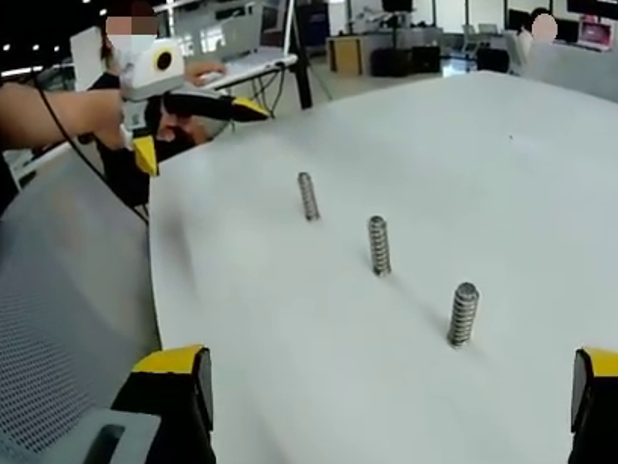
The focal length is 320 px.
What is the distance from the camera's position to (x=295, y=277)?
0.303 metres

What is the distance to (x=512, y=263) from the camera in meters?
0.249

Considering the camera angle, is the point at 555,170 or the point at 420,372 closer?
the point at 420,372

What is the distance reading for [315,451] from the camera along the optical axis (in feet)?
0.552

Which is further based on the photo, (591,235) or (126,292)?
(126,292)

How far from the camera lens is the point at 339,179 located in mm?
447

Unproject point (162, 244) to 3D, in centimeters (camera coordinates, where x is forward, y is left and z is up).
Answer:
(40.3, 20.1, -1.8)

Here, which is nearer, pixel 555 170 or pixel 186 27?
pixel 555 170

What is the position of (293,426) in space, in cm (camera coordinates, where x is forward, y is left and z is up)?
(18.5, 1.7, -12.8)

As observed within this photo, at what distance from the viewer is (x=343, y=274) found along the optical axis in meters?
0.292

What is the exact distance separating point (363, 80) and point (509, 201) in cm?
467.5

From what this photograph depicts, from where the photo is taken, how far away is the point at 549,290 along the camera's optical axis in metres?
0.212

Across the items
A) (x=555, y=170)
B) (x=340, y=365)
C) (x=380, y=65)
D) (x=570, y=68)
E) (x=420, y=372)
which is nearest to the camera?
(x=420, y=372)

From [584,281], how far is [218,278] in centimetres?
35.6

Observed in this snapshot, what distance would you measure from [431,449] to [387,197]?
0.293 meters

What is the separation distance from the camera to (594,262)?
0.214m

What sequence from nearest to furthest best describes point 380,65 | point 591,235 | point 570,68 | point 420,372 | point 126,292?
point 420,372, point 591,235, point 126,292, point 570,68, point 380,65

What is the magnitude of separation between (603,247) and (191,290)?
43.3 cm

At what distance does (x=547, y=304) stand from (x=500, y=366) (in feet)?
0.246

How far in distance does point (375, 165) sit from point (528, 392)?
374 millimetres

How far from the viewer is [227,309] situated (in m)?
0.286

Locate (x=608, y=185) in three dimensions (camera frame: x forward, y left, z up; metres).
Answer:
(0.299, -0.413, 0.062)

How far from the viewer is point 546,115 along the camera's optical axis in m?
0.542
